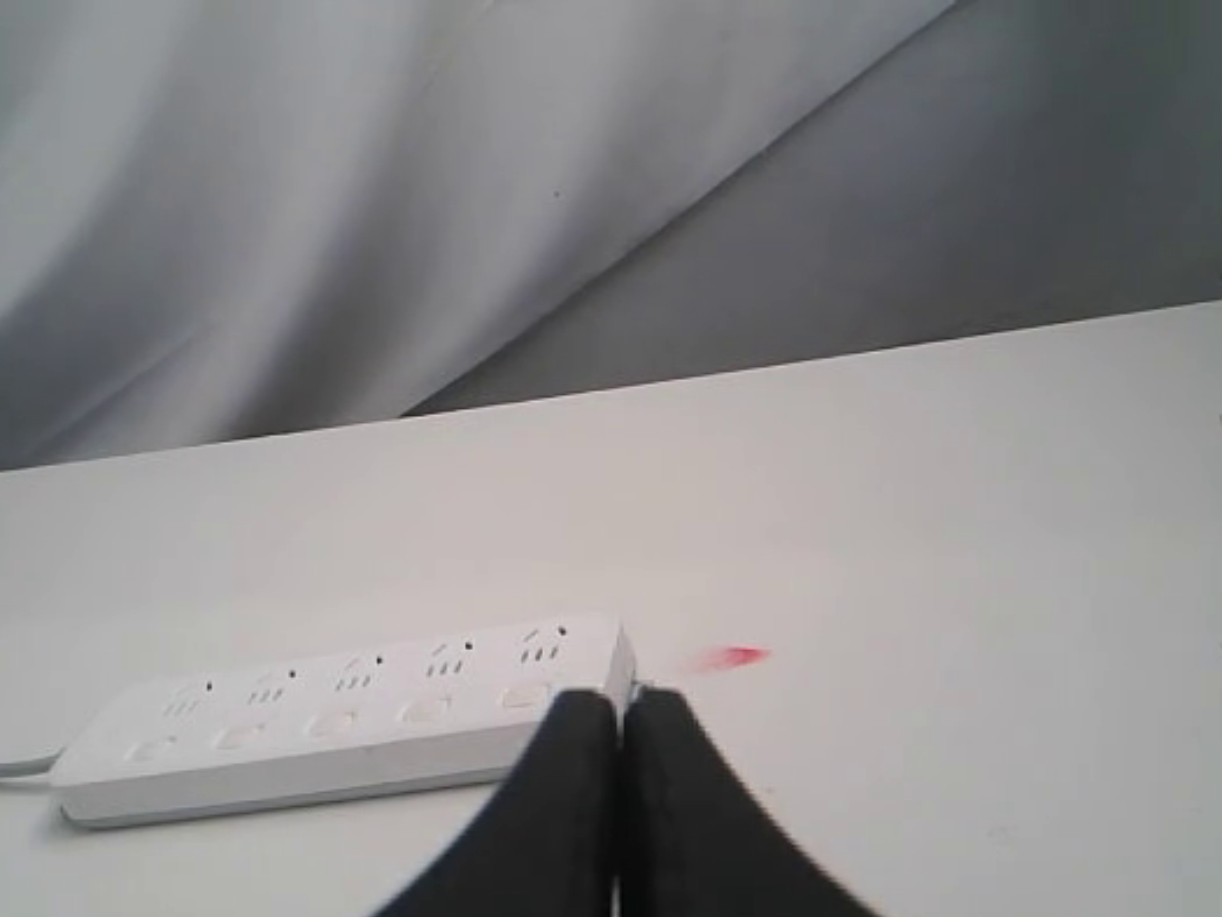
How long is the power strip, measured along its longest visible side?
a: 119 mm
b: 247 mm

b: 247 mm

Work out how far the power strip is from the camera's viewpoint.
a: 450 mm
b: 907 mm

a: 450 mm

